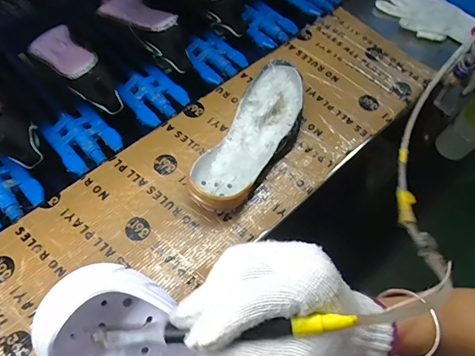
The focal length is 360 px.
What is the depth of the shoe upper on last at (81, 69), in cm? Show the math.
Edges: (40, 34), (120, 111)
Physical size ≈ 18.3 cm
Size in pixels = √((120 - 40)² + (111 - 34)²) = 111 px
Depth = focal length · physical size / size in pixels = 360 · 18.3 / 111 = 59.4 cm
